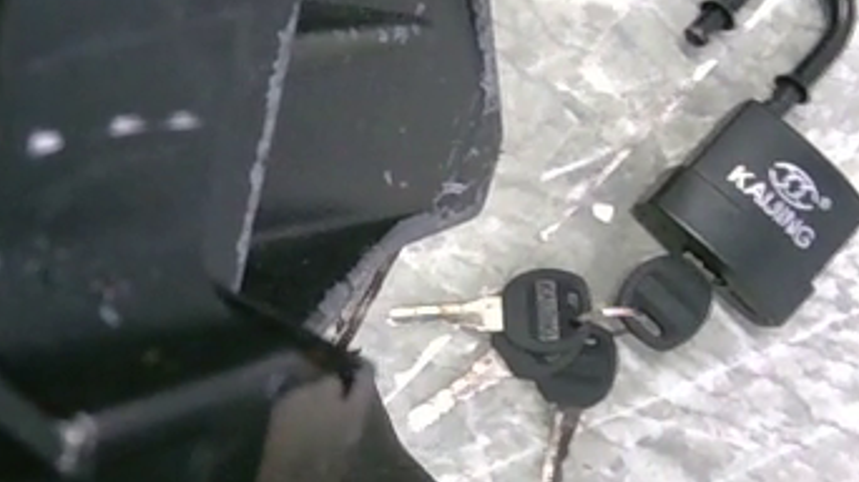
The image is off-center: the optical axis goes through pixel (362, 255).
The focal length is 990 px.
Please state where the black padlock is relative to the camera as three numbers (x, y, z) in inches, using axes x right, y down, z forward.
(4.7, -0.6, 11.8)
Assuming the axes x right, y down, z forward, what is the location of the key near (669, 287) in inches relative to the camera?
(3.8, 0.4, 12.1)
